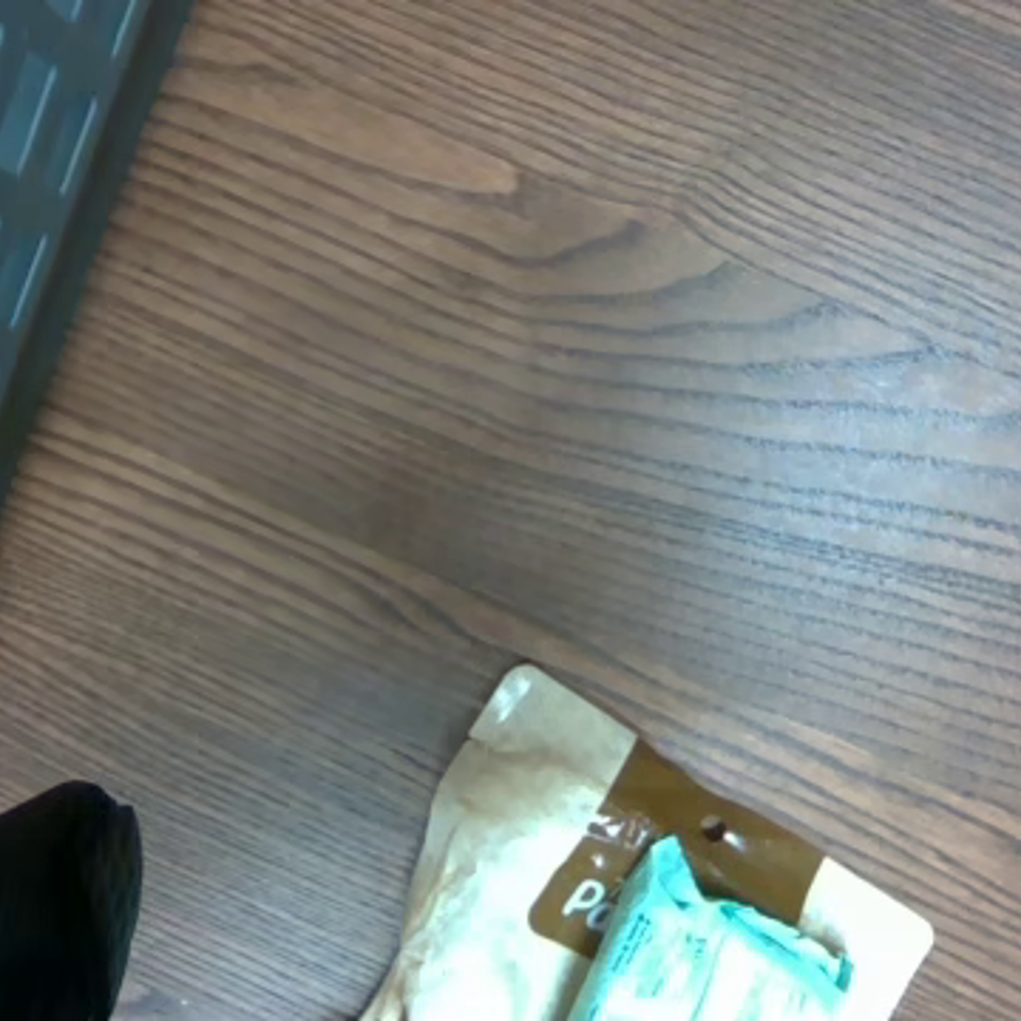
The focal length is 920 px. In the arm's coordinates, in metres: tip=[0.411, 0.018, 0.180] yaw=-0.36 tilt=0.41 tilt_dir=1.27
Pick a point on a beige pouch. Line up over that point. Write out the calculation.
Beige pouch: at (565, 795)
Spot straight below the gripper: (582, 598)
Gap right in the picture ≈ -0.004 m
Gap up in the picture ≈ -0.055 m
Picture right, in the arm's axes = (cos(yaw), sin(yaw)) = (cos(-0.36), sin(-0.36)) = (0.936, -0.352)
Picture up, in the arm's axes = (-sin(yaw), cos(yaw)) = (0.352, 0.936)
Move = gap right · picture right + gap up · picture up = -0.004 · (0.936, -0.352) + (-0.055) · (0.352, 0.936) = (-0.023, -0.050) m
New position = tip + move = (0.411, 0.018) + (-0.023, -0.050) = (0.388, -0.032) m
Length of the move = √((-0.023)² + (-0.050)²) = 0.055 m
Lined up to begin with (within 0.02 m)? 0.055 ≥ 0.02, so no
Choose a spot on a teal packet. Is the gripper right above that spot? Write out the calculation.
Teal packet: at (704, 962)
Spot straight below the gripper: (582, 598)
Gap right in the picture ≈ 0.034 m
Gap up in the picture ≈ -0.094 m
Picture right, in the arm's axes = (cos(yaw), sin(yaw)) = (cos(-0.36), sin(-0.36)) = (0.936, -0.352)
Picture up, in the arm's axes = (-sin(yaw), cos(yaw)) = (0.352, 0.936)
Move = gap right · picture right + gap up · picture up = 0.034 · (0.936, -0.352) + (-0.094) · (0.352, 0.936) = (-0.001, -0.100) m
New position = tip + move = (0.411, 0.018) + (-0.001, -0.100) = (0.410, -0.082) m
Length of the move = √((-0.001)² + (-0.100)²) = 0.100 m
Lined up (within 0.02 m)? 0.100 ≥ 0.02, so no
